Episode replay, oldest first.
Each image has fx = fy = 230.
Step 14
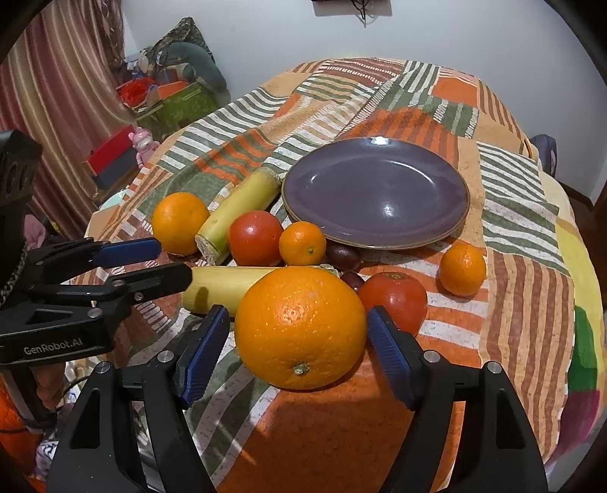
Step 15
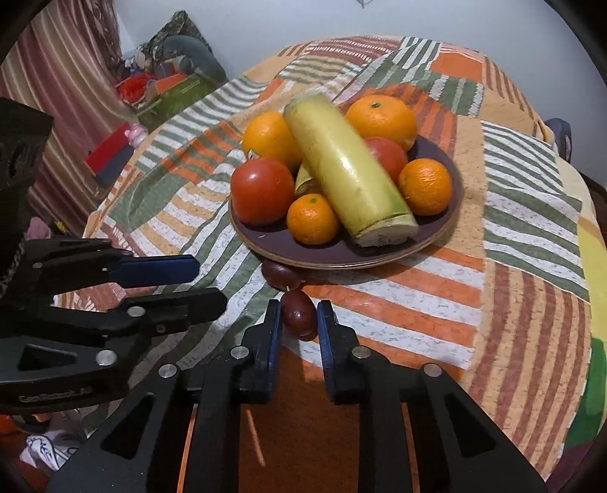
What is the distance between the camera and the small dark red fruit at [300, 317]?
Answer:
11.3 centimeters
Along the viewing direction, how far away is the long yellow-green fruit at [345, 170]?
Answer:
11.3 centimeters
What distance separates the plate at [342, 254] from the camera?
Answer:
13.5 centimeters
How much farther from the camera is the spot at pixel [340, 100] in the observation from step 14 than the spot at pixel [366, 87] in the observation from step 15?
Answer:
11.7 centimeters
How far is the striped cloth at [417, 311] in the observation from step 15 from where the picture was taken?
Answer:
11.3 centimeters
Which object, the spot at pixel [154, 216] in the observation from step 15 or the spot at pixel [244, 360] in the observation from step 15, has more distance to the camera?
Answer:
The spot at pixel [154, 216] in the observation from step 15
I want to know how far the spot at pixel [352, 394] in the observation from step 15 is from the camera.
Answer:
6.3 centimeters
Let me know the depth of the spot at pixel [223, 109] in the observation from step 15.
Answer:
36.2 centimeters
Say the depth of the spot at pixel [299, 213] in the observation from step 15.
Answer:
14.0 centimeters
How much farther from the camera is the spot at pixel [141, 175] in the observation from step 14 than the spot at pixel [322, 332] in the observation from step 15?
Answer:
24.6 centimeters
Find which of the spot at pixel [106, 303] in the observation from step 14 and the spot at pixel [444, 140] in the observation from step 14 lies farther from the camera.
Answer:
The spot at pixel [444, 140] in the observation from step 14
